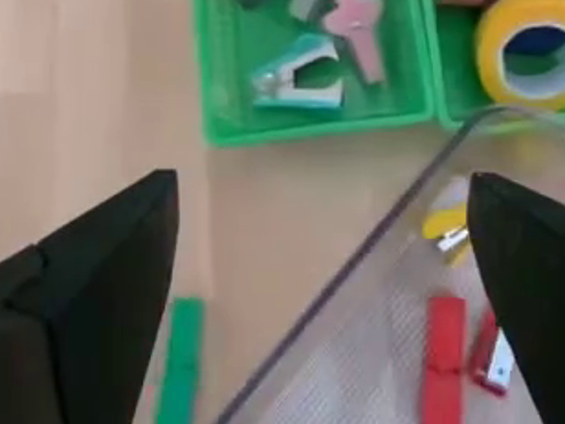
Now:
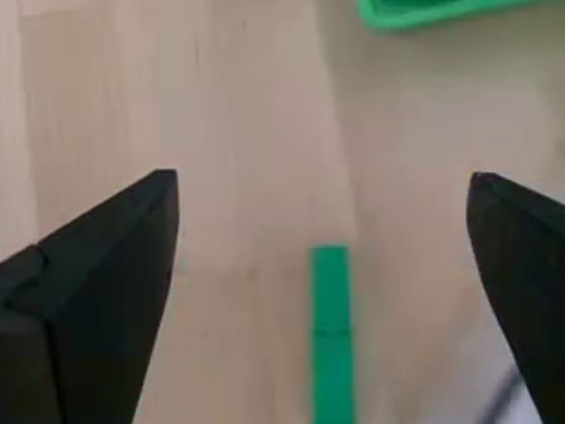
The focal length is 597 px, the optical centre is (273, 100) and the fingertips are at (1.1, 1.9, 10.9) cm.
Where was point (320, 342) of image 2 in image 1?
[170, 371]
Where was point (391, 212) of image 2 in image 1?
[242, 279]
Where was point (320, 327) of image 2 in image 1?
[172, 359]
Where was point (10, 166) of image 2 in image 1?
out of view
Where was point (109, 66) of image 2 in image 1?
[47, 141]
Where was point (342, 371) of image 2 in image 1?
[184, 400]
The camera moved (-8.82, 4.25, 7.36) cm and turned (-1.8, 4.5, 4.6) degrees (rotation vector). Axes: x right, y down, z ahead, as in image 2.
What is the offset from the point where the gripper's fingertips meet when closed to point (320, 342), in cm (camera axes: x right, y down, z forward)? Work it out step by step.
In image 1: (170, 371)
Lens distortion: small
Without the rotation = (170, 371) rotated by (1.8, -4.5, -4.6) degrees = (144, 362)
Shift in x = 144 - 320 = -176 px
Pixels from centre = 144 - 273 = -129 px
Depth = (focal length · move right - pixels from centre · move ahead) / shift = (597 · (-8.82) - (-129) · 7.36) / (-176) = (-5265.54 - (-949.44)) / (-176) = -4316.1 / (-176) = 24.5 cm
Right of the camera = (x - centre x) · depth / focal length = (320 - 273) · 24.5 / 597 = 1.9 cm
Down from the camera = (y - centre y) · depth / focal length = (342 - 100) · 24.5 / 597 = 9.9 cm
From the fingertips = (right, down, depth) - fingertips = (1.9, 9.9, 24.5) - (1.1, 1.9, 10.9) = (0.8, 8.0, 13.6) cm
Is that point where the fingertips would close? no
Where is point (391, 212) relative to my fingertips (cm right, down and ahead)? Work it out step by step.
In image 1: (242, 279)
Lens distortion: small
Without the rotation = (242, 279) rotated by (1.8, -4.5, -4.6) degrees = (209, 264)
Shift in x = 209 - 391 = -182 px
Pixels from centre = 209 - 273 = -64 px
Depth = (focal length · move right - pixels from centre · move ahead) / shift = (597 · (-8.82) - (-64) · 7.36) / (-182) = (-5265.54 - (-471.04)) / (-182) = -4794.5 / (-182) = 26.3 cm
Right of the camera = (x - centre x) · depth / focal length = (391 - 273) · 26.3 / 597 = 5.2 cm
Down from the camera = (y - centre y) · depth / focal length = (212 - 100) · 26.3 / 597 = 4.9 cm
From the fingertips = (right, down, depth) - fingertips = (5.2, 4.9, 26.3) - (1.1, 1.9, 10.9) = (4.1, 3.0, 15.4) cm
Is that point where the fingertips would close? no
